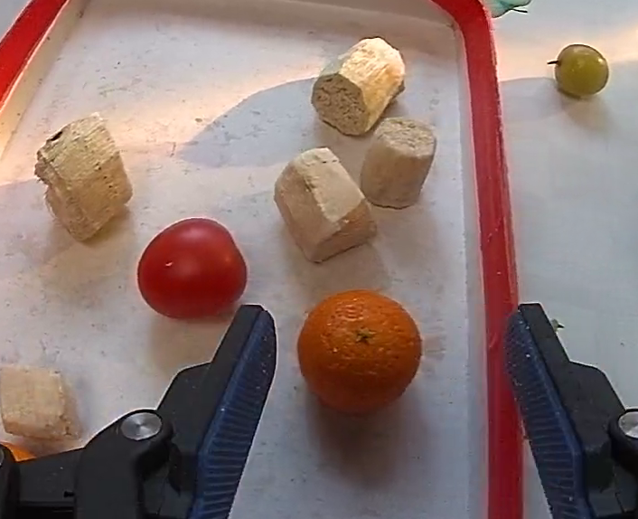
need distance pixel 403,495 to pixel 546,133
Use millimetres.
=> 169 millimeters
Estimate depth: pixel 302,142. Use millimetres.
=> 219 millimeters
Distance between pixel 2,135 and pixel 451,274 please
Use millimetres.
=> 191 millimeters
